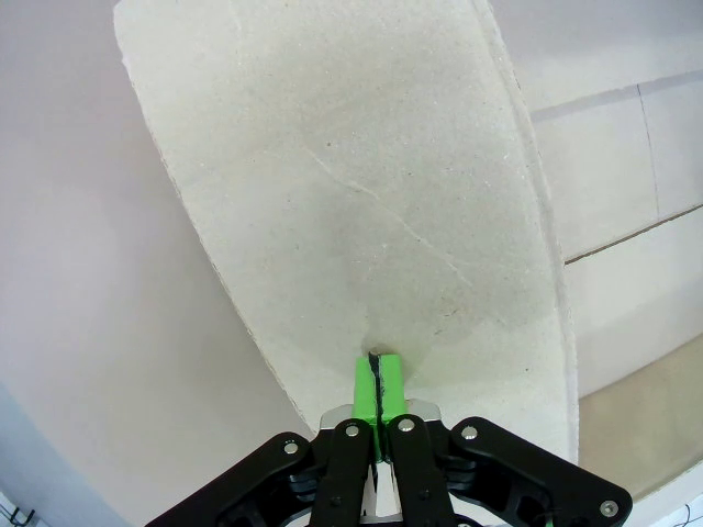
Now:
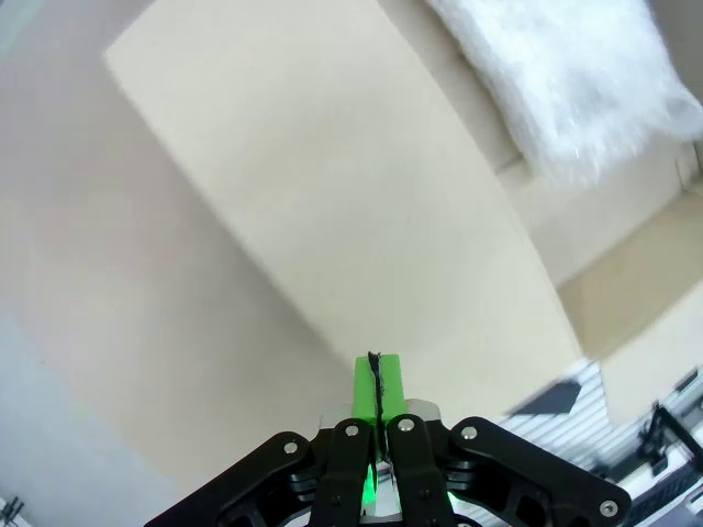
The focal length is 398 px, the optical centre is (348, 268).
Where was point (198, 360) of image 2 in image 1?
[133, 389]
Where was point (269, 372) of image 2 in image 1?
[212, 423]
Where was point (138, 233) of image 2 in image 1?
[82, 233]
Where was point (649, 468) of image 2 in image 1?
out of view
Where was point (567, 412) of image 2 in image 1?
hidden
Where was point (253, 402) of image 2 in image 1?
[189, 445]
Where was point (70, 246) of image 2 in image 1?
[9, 224]
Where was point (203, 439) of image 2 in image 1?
[130, 461]
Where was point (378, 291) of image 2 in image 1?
hidden
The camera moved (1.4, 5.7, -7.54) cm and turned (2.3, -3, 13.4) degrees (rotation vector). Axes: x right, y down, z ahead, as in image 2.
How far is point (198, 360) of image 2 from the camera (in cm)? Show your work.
Same point in image 1: (133, 389)
Lens distortion: too large to triangulate
Estimated depth ≈ 36.0 cm
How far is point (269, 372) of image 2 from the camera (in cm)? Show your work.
Same point in image 1: (212, 423)
Lens distortion: too large to triangulate
Estimated depth ≈ 36.4 cm
